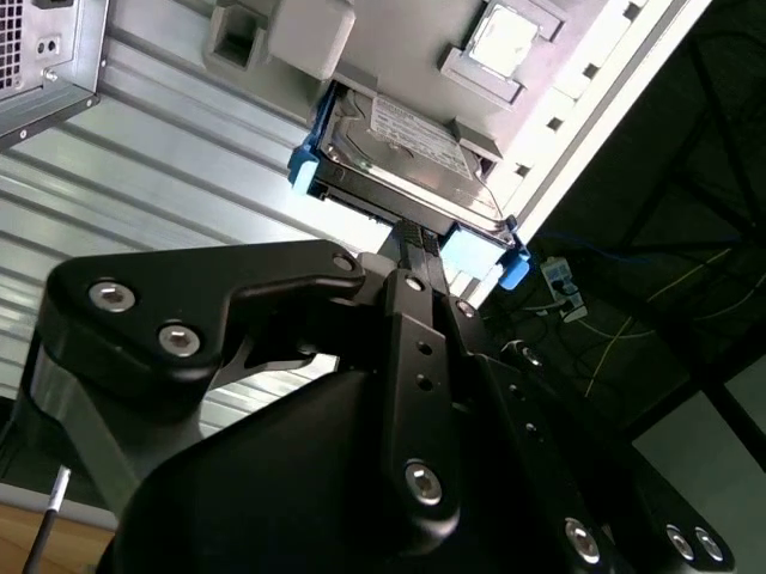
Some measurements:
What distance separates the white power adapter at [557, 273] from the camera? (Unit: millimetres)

1370 mm.

